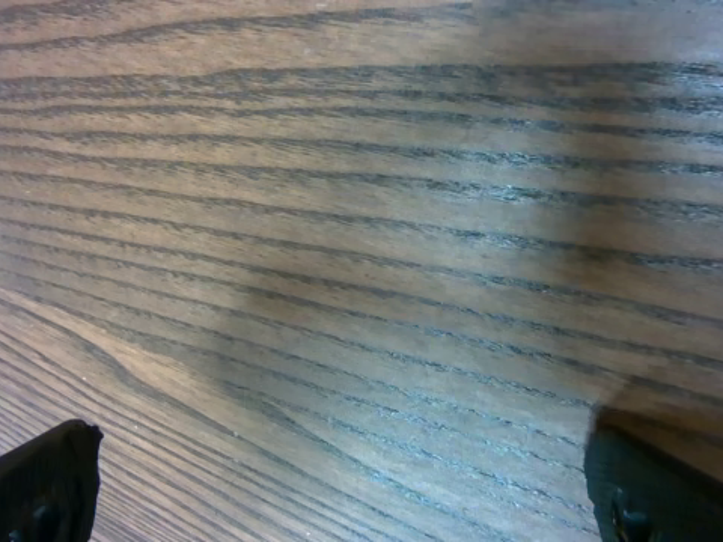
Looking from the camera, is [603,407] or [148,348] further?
[148,348]

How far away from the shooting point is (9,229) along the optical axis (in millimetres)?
150

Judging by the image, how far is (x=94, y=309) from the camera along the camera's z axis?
144mm

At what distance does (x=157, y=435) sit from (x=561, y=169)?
0.13 m

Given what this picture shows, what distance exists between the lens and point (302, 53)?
3.98 inches

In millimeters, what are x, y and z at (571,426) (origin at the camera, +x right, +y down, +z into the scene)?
(42, 31, 98)

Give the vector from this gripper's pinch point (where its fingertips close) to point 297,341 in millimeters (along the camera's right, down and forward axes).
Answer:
(-14, -17, 24)

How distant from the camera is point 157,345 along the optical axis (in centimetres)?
13.7

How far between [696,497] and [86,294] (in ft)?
0.49

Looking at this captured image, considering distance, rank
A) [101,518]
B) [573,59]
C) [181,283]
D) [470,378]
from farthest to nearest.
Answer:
1. [101,518]
2. [181,283]
3. [470,378]
4. [573,59]

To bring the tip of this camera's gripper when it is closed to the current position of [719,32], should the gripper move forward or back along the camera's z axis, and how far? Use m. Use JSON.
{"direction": "back", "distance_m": 0.020}

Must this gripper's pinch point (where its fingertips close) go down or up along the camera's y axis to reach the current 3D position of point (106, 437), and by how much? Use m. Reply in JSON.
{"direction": "down", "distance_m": 0.020}

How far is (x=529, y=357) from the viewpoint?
0.10 meters

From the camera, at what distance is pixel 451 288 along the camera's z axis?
10.1 cm

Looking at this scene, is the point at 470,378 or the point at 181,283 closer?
the point at 470,378

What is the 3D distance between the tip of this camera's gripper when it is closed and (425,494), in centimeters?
3.2

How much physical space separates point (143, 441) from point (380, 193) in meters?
0.11

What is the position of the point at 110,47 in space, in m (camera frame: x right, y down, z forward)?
(-0.062, -0.056, 0.119)

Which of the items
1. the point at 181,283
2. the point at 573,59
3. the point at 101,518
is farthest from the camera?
the point at 101,518

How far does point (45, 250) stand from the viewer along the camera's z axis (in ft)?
0.48

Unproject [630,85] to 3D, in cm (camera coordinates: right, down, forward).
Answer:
(4.5, -3.1, 8.1)

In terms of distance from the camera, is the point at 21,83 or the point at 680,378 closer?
the point at 680,378

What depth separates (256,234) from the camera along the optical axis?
0.12 meters

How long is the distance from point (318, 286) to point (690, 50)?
81 millimetres

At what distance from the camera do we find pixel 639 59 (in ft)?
0.26

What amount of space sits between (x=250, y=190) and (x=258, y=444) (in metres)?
0.07

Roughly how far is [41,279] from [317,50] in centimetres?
11.4
